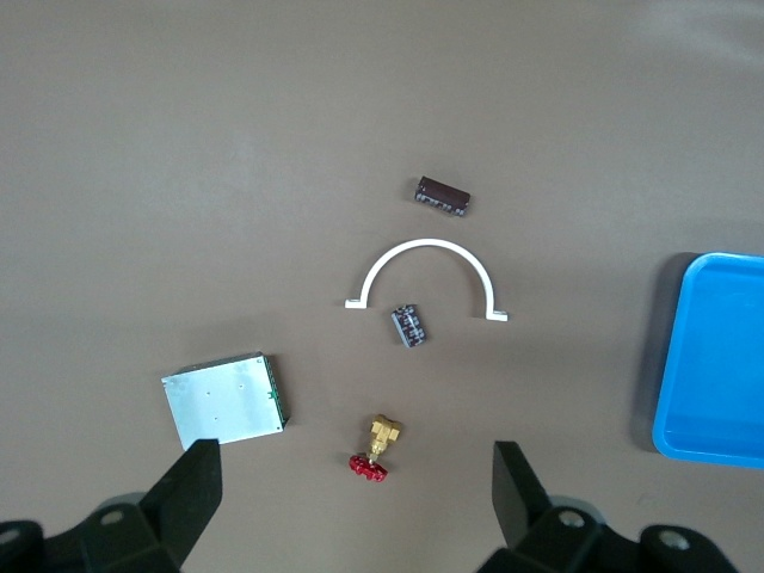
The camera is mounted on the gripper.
Q1. Aligning with the white curved strip near (x=353, y=303). Lateral correction? Vertical correction? I need it in inches. A rough figure will do. Don't use digits.
A1. left: one inch, up: zero inches

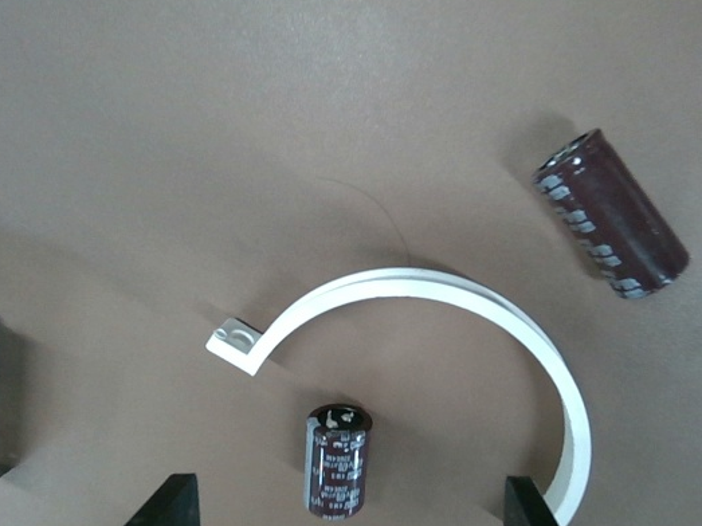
Q2. Aligning with the white curved strip near (x=240, y=345). Lateral correction? Vertical correction? I need it in inches. A rough figure will do. Don't use digits.
A2. left: two inches, up: two inches

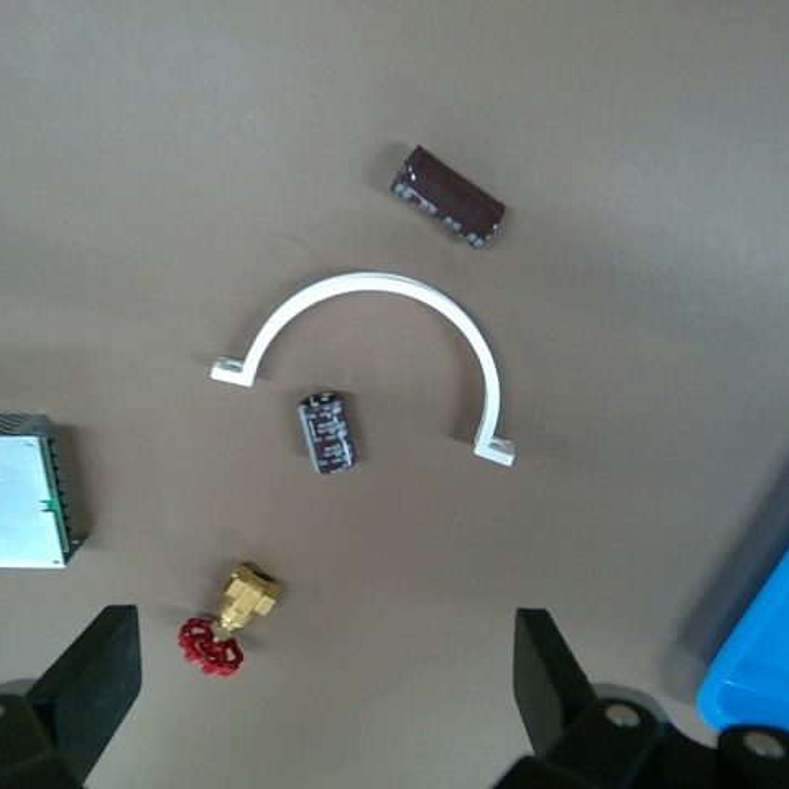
Q3. Aligning with the dark brown electrolytic capacitor near (x=424, y=181). Lateral correction? Vertical correction? I need it in inches. A rough figure will do. Don't use digits.
A3. right: two inches, up: seven inches

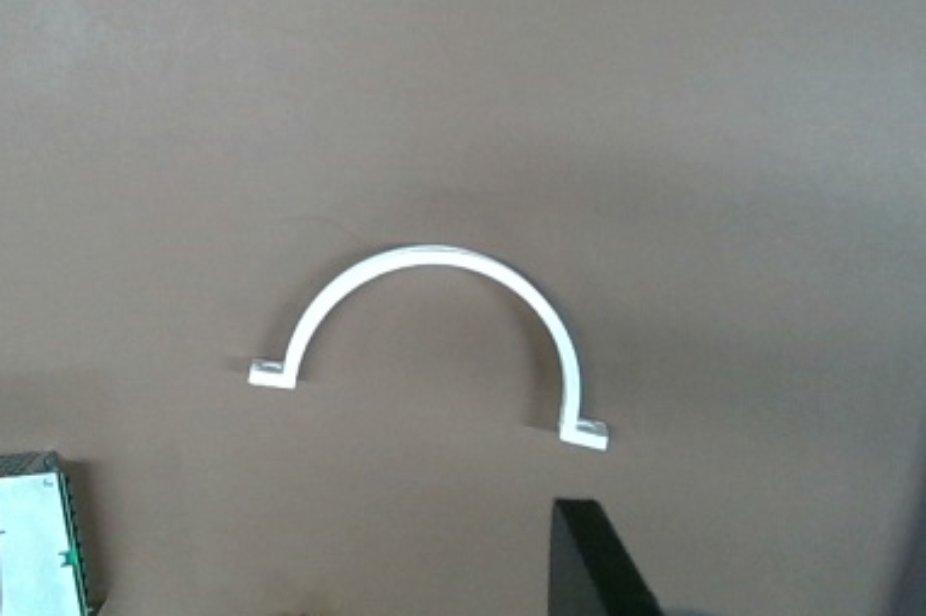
Q4. Aligning with the grey metal box near (x=47, y=607). Lateral correction? Vertical correction? I need it in inches. A rough figure will do. Don't use digits.
A4. left: six inches, down: eight inches

